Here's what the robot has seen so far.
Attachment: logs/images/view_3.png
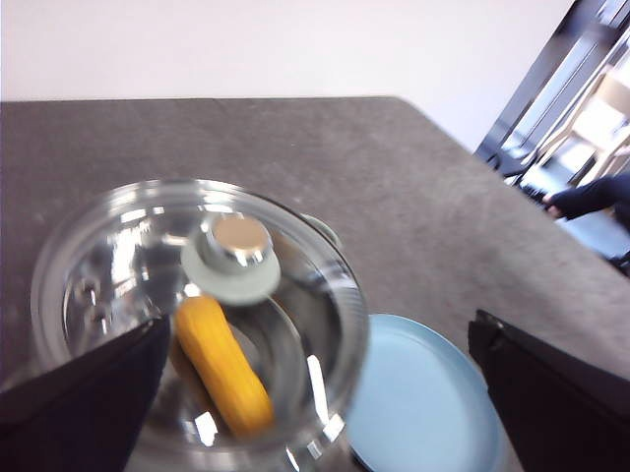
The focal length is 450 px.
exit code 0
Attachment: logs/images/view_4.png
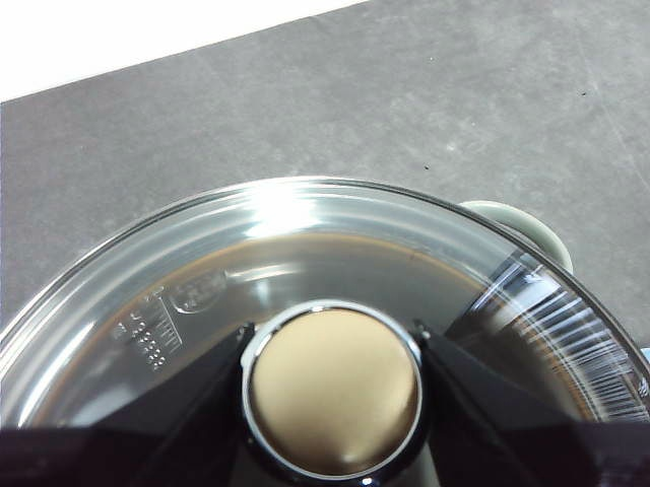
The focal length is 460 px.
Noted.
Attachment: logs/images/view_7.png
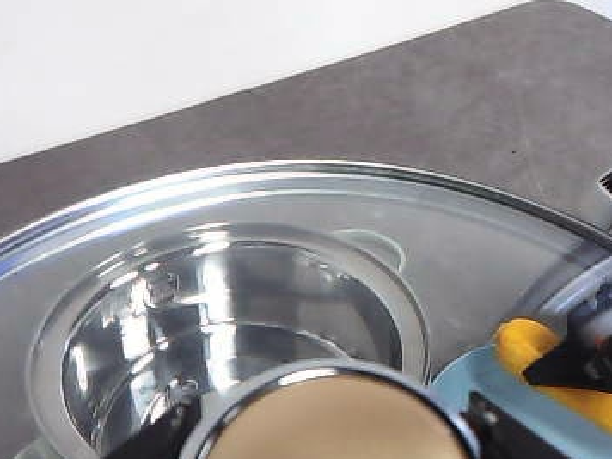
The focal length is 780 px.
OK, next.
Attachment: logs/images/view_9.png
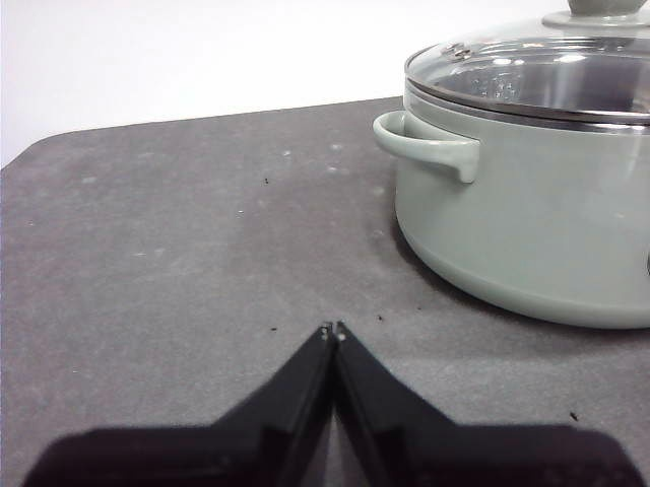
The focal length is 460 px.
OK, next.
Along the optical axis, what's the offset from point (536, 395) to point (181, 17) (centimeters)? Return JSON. {"estimate_cm": 44.1}
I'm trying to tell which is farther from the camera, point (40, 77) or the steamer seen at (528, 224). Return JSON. {"estimate": "point (40, 77)"}
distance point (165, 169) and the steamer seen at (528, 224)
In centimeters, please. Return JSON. {"estimate_cm": 45.7}
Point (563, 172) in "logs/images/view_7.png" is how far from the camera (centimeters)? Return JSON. {"estimate_cm": 84.3}
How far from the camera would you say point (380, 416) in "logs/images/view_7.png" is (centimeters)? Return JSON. {"estimate_cm": 10.5}
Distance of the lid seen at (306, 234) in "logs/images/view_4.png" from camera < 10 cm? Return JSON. {"estimate": false}
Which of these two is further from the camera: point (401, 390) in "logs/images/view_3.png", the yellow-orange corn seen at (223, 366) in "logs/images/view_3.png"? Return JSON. {"estimate": "point (401, 390) in \"logs/images/view_3.png\""}
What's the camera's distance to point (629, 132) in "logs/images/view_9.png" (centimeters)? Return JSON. {"estimate_cm": 21.0}
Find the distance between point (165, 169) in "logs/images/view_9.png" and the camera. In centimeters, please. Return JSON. {"estimate_cm": 57.3}
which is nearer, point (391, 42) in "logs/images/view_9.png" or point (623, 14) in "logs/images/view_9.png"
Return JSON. {"estimate": "point (623, 14) in \"logs/images/view_9.png\""}
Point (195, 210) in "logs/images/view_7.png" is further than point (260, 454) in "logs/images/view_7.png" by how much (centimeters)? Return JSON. {"estimate_cm": 10.3}
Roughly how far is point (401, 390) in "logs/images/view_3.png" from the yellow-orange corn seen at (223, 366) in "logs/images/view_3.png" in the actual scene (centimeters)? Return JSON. {"estimate_cm": 24.6}
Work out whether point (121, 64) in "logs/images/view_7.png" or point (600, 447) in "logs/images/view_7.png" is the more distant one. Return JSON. {"estimate": "point (121, 64) in \"logs/images/view_7.png\""}
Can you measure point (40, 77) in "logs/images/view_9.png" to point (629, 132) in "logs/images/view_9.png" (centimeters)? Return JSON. {"estimate_cm": 78.7}
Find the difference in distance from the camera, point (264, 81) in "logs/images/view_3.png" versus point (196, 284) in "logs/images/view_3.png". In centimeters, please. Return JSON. {"estimate_cm": 57.3}
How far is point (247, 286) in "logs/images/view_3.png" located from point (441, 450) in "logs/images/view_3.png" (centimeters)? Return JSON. {"estimate_cm": 29.0}
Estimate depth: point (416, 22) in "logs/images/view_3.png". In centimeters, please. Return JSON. {"estimate_cm": 101.1}
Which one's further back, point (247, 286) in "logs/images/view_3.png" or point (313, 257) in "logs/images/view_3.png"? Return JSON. {"estimate": "point (313, 257) in \"logs/images/view_3.png\""}
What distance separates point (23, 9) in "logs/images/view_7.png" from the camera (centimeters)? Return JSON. {"estimate_cm": 80.8}
